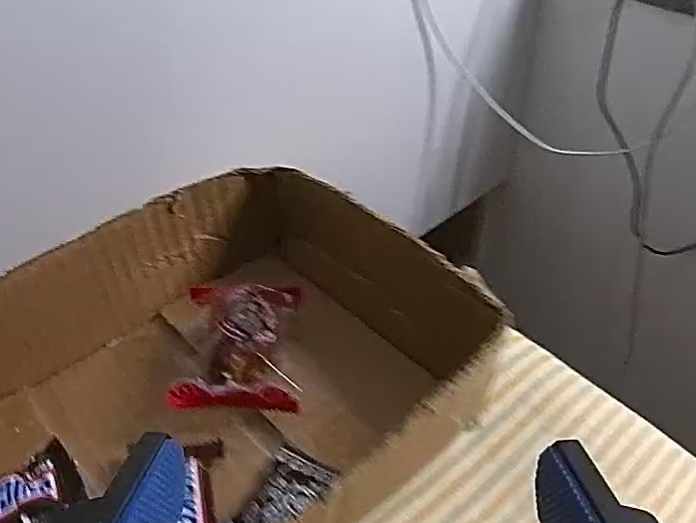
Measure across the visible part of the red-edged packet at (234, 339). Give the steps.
True size ≈ 5.6 cm
Endpoints: (232, 407), (237, 283)
Size in the image = √((237 − 232)² + (407 − 283)²) = 124 px
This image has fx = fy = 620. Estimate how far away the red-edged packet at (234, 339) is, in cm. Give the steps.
Depth = focal length × true size / size in the image = 620 × 5.6 / 124 = 28.0 cm
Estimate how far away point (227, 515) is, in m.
0.233
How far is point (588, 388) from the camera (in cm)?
29.1
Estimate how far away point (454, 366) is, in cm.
27.8
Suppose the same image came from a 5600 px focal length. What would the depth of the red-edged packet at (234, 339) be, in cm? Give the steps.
Depth = focal length × true size / size in the image = 5600 × 5.6 / 124 = 252.9 cm
